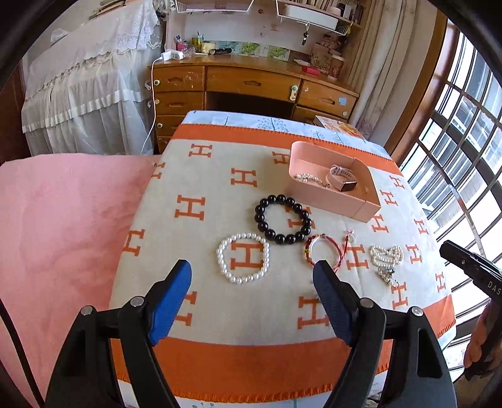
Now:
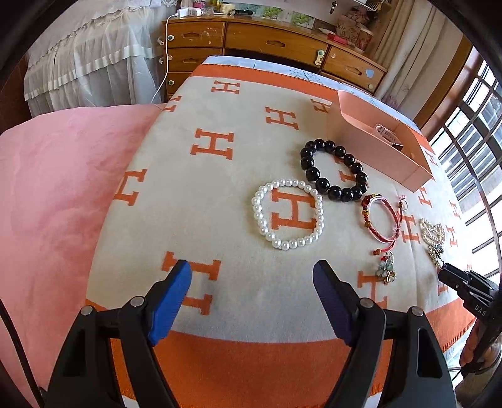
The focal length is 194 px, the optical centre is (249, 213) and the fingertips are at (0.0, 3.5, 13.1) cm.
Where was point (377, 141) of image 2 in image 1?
[320, 190]
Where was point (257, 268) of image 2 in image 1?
[220, 296]
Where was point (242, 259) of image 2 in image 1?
[210, 290]
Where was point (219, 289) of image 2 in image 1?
[197, 310]
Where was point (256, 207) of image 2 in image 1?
[219, 256]
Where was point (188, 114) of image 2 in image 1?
[171, 181]
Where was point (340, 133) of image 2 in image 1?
[289, 187]
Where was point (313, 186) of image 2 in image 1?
[262, 236]
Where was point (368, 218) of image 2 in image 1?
[309, 255]
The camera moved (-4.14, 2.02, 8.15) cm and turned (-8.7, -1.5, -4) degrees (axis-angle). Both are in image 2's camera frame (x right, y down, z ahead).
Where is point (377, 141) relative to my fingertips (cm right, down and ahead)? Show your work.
In image 1: (320, 190)
Lens distortion: too large to triangulate
Depth by eye ~ 19.8 cm
Right of the camera ~ 16.5 cm
Down from the camera ~ -9.3 cm
From the fingertips = (right, down, depth) - fingertips = (16.5, -9.3, 19.8) - (0.0, 3.5, 13.1) = (16.5, -12.8, 6.7) cm
Is that point where the fingertips would close? no
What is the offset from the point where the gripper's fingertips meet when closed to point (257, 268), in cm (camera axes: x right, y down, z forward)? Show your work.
In image 1: (220, 296)
Lens distortion: too large to triangulate
Depth by eye ~ 15.0 cm
Right of the camera = (x - centre x) * depth / focal length = (257 - 249) * 15.0 / 194 = 0.6 cm
Down from the camera = (y - centre y) * depth / focal length = (268 - 213) * 15.0 / 194 = 4.3 cm
From the fingertips = (right, down, depth) - fingertips = (0.6, 4.3, 15.0) - (0.0, 3.5, 13.1) = (0.6, 0.8, 1.9) cm
Is that point where the fingertips would close? no
